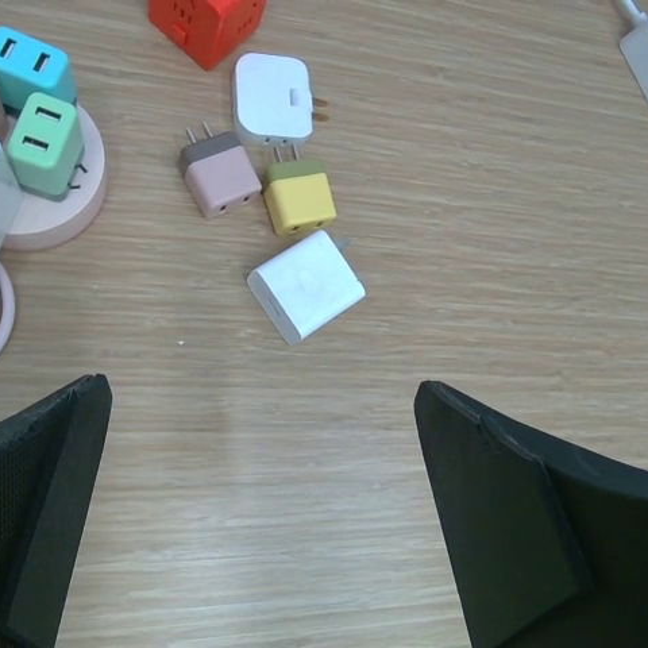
- Measured only along the gripper's pointing direction, how far away from the fingertips is the red cube in cm?
= 29.1
- Is the red cube to the gripper's left or to its right?
= left
- How far is the pink-beige plug at (216,169) beyond where the jaws currently end, along the gripper axis in cm?
= 21.5
- If the gripper were to line up with the pink-beige plug at (216,169), would it shift left or right?
= left
